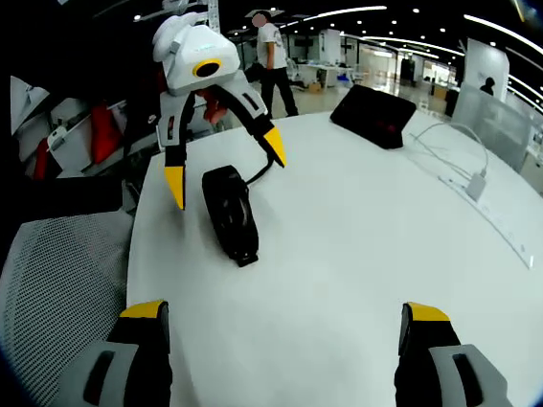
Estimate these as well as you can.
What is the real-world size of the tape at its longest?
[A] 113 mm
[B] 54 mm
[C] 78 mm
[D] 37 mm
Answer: A
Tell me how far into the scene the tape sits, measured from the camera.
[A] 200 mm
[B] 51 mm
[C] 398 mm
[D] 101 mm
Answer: A
